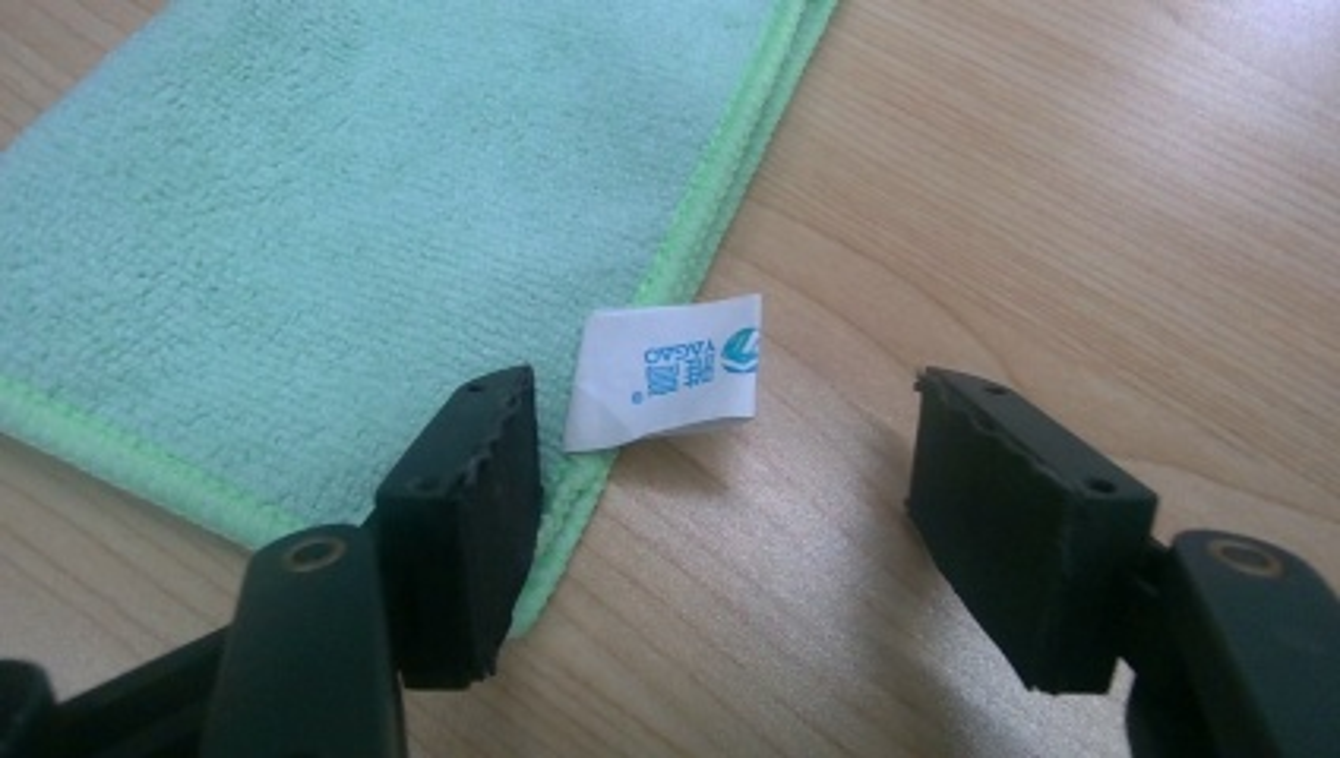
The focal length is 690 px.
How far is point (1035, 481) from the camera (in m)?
0.069
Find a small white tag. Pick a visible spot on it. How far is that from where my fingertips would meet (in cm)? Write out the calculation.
Where the fingertips would meet: at (723, 418), depth: about 11.2 cm
Small white tag: at (668, 358), depth: about 11.0 cm
Ahead = object depth - fingertip depth = 11.0 - 11.2 = -0.2 cm
Right of the fingertips: about -0.9 cm
Down from the fingertips: about -1.0 cm
Total distance = sqrt(ahead^2 + right^2 + down^2) = sqrt((-0.2)^2 + (-0.9)^2 + (-1.0)^2) = 1.4 cm
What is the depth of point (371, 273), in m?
0.127
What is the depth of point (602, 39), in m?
0.151
